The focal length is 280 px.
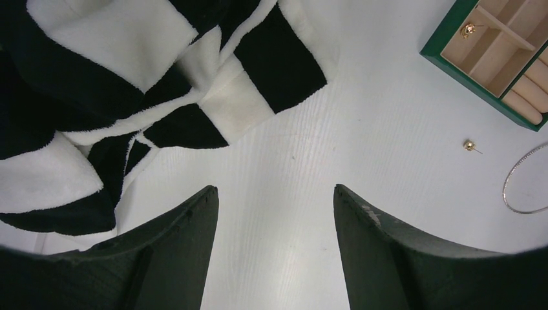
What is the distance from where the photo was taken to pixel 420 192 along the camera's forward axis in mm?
332

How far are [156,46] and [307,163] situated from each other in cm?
18.4

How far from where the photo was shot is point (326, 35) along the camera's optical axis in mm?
242

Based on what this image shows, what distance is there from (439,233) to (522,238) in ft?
0.44

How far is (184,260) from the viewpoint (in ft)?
0.31

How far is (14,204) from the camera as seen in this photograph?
0.19m

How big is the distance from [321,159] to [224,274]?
19.4cm

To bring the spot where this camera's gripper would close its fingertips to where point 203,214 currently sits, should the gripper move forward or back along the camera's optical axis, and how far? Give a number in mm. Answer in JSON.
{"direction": "back", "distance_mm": 33}

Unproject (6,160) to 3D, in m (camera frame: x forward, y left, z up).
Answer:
(0.172, 0.169, -0.003)

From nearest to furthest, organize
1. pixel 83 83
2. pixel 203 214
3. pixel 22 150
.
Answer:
pixel 203 214
pixel 83 83
pixel 22 150

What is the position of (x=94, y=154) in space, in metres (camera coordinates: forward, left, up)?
(0.212, 0.141, 0.001)

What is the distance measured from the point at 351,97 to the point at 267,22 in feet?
0.34

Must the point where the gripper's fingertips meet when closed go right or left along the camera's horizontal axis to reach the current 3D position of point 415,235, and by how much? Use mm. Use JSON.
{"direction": "right", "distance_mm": 42}

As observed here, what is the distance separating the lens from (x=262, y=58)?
233mm

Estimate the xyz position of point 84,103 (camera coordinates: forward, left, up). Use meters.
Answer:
(0.153, 0.107, 0.029)

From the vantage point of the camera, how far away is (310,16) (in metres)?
0.23

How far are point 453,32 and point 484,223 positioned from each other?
270 mm

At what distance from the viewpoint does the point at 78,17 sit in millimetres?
142

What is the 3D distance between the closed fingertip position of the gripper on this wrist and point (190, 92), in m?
0.10

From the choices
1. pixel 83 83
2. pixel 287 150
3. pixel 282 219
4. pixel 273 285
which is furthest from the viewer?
pixel 273 285

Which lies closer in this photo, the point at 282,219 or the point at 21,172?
the point at 21,172

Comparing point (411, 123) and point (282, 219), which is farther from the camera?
point (282, 219)

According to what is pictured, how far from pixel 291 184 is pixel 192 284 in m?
0.21

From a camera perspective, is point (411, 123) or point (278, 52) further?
point (411, 123)

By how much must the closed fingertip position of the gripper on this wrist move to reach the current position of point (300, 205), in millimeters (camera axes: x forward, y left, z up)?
(169, -27, -37)

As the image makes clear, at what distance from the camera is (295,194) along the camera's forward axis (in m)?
0.31

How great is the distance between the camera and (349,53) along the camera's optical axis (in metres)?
0.25
